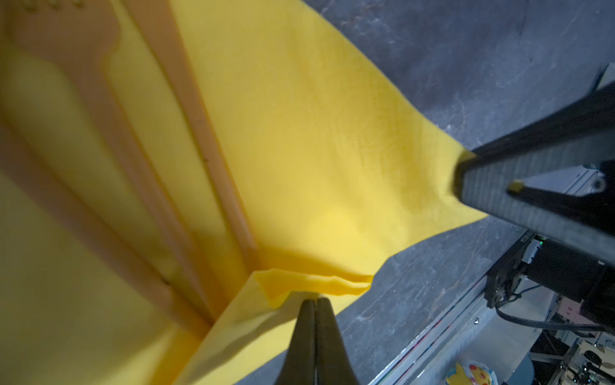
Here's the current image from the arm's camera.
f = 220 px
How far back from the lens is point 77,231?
6.8 centimetres
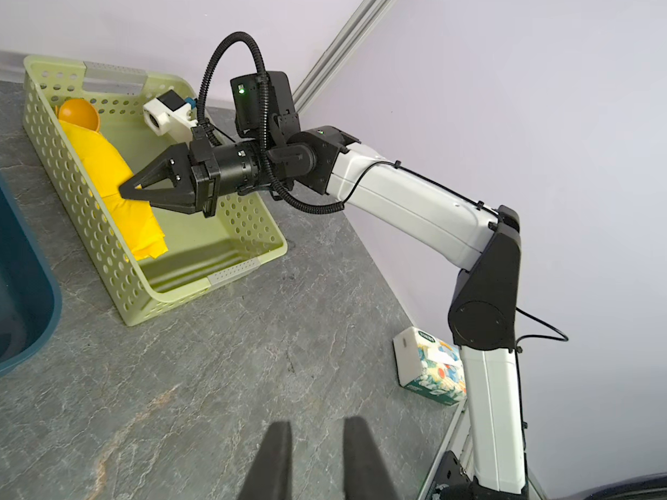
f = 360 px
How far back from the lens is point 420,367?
63.5 centimetres
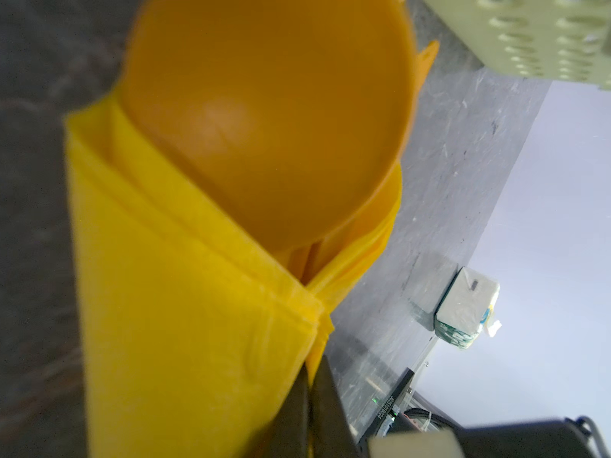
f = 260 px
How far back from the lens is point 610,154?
37.8 centimetres
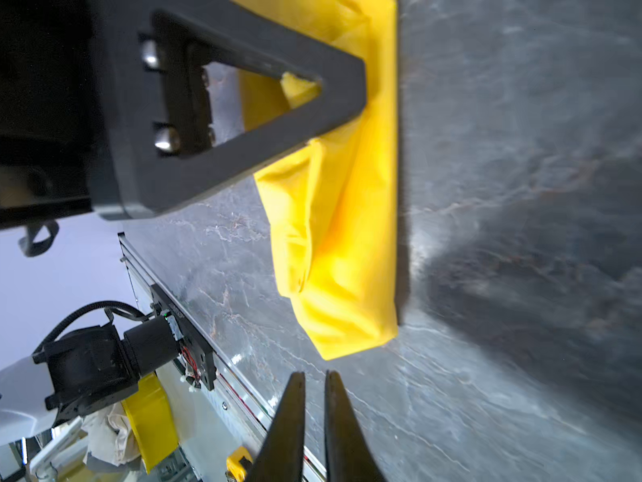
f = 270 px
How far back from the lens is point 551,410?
9.0 centimetres
